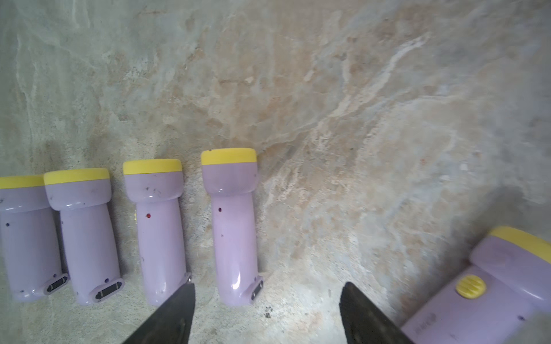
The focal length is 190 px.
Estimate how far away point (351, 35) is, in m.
0.160
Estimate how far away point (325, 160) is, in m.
0.169
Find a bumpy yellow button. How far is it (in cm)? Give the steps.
Location: (469, 288)
Endpoints: (462, 296), (480, 278)
Size in pixels = √((480 - 462)² + (296 - 278)²) = 25 px
Actual size ≈ 1.8 cm
Depth = focal length · actual size / size in pixels = 190 · 1.8 / 25 = 13.7 cm
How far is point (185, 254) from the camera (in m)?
0.194
